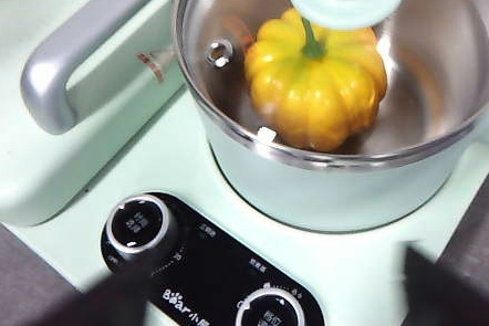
Question: Distance of the pumpkin at pixel column 316, row 81 from the lens?
[1] 517 mm
[2] 1010 mm
[3] 1975 mm
[4] 264 mm
Answer: [4] 264 mm

Question: Camera view: the pumpkin at pixel column 316, row 81 left or right of the gripper?
[1] left
[2] right
Answer: [2] right

Question: Would the hand remain short of the small steamer at pixel column 355, row 181 following a 60 mm forward move along its axis?
[1] No
[2] Yes
Answer: [2] Yes

